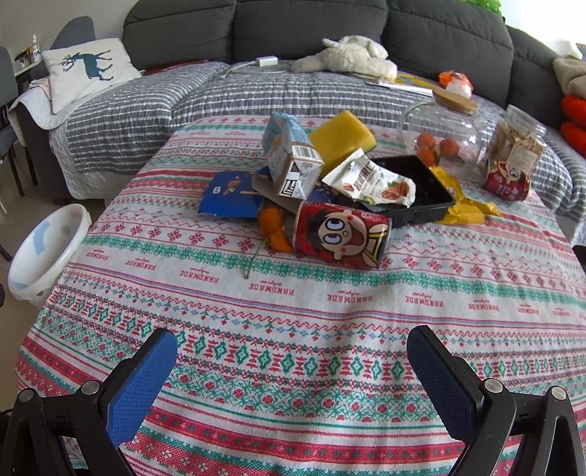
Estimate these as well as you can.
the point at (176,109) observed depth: 49 cm.
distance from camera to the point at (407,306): 20 cm.
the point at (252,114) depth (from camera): 48 cm.
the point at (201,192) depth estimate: 30 cm.
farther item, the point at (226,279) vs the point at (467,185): The point at (467,185).
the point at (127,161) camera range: 61 cm.
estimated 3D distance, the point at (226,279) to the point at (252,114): 42 cm.
